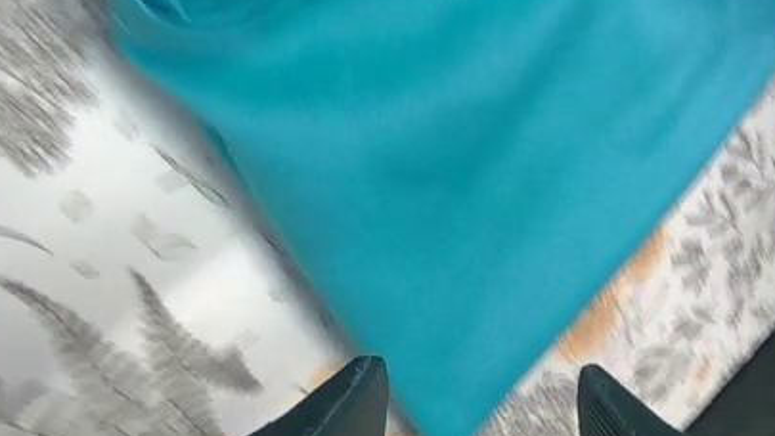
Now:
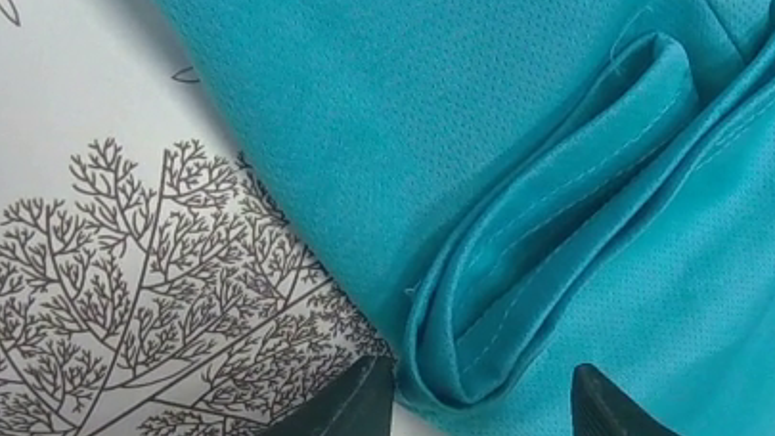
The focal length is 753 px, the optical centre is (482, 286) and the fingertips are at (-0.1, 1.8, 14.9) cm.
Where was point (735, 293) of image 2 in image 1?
[497, 52]
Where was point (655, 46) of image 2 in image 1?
out of view
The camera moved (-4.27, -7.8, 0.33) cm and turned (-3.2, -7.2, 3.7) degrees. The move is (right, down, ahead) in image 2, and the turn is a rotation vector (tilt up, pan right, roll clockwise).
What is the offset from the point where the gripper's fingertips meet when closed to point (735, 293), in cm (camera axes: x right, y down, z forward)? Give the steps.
Match in image 1: (497, 52)
Lens distortion: small
With the camera's turn undone = (497, 52) rotated by (3.2, 7.2, -3.7) degrees = (577, -1)
Shift in y = -1 - 293 = -294 px
Pixels from centre = -1 - 286 = -287 px
Depth = (focal length * move down - pixels from centre * move ahead) / shift = (753 * (-7.8) - (-287) * 0.33) / (-294) = (-5873.4 - (-94.71)) / (-294) = -5778.69 / (-294) = 19.7 cm
Right of the camera = (x - centre x) * depth / focal length = (735 - 482) * 19.7 / 753 = 6.6 cm
Down from the camera = (y - centre y) * depth / focal length = (293 - 286) * 19.7 / 753 = 0.2 cm
Offset = (right, down, depth) - fingertips = (6.6, 0.2, 19.7) - (-0.1, 1.8, 14.9) = (6.7, -1.6, 4.8) cm
Between the fingers? no
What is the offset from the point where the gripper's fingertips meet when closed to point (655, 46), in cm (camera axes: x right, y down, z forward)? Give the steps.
Match in image 1: out of view, so can't triangulate
Depth by eye ~ 15.8 cm
Right of the camera = (x - centre x) * depth / focal length = (655 - 482) * 15.8 / 753 = 3.6 cm
Down from the camera = (y - centre y) * depth / focal length = (46 - 286) * 15.8 / 753 = -5.0 cm
Offset = (right, down, depth) - fingertips = (3.6, -5.0, 15.8) - (-0.1, 1.8, 14.9) = (3.7, -6.8, 0.9) cm
Between the fingers? no
